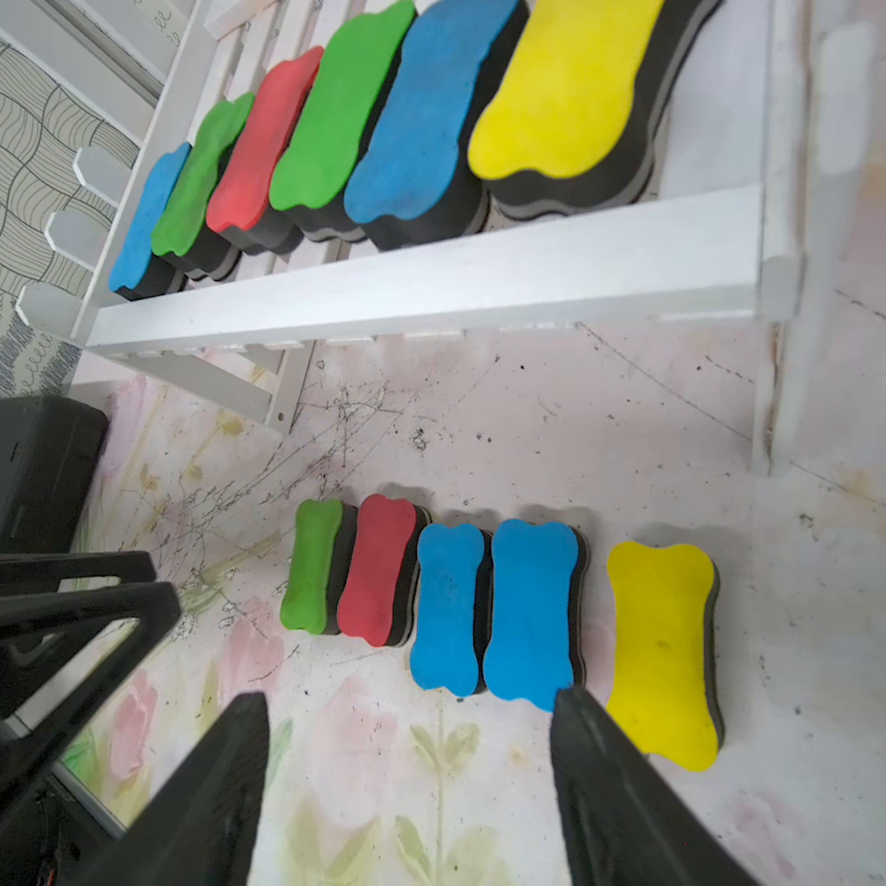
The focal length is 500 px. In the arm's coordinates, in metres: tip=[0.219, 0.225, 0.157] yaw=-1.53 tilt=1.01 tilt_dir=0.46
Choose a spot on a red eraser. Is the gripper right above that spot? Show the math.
Red eraser: pixel (241, 195)
Going straight down, the gripper lands at: (598, 695)
Gap right in the image ≈ -0.063 m
Gap up in the image ≈ 0.153 m
Image right, in the arm's axes = (cos(yaw), sin(yaw)) = (cos(-1.53), sin(-1.53)) = (0.041, -0.999)
Image up, in the arm's axes = (-sin(yaw), cos(yaw)) = (0.999, 0.041)
Move = gap right × image right + gap up × image up = -0.063 × (0.041, -0.999) + 0.153 × (0.999, 0.041) = (0.150, 0.069) m
Goal = tip + move = (0.219, 0.225) + (0.150, 0.069) = (0.369, 0.294) m
Distance to move = √(0.150² + 0.069²) = 0.165 m
Lined up (within 0.02 m)? 0.165 ≥ 0.02, so no
